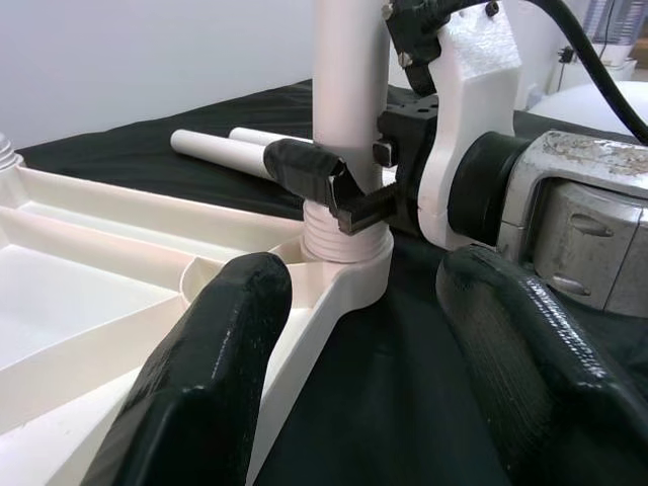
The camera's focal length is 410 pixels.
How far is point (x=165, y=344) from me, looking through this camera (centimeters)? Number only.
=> 6.5
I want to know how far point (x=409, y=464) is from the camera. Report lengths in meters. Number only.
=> 0.173
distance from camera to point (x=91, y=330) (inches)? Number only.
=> 7.5
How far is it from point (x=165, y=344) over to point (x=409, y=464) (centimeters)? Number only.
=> 14.5
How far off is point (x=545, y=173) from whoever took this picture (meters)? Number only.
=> 0.133
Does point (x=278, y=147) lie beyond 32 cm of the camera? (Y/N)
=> N.
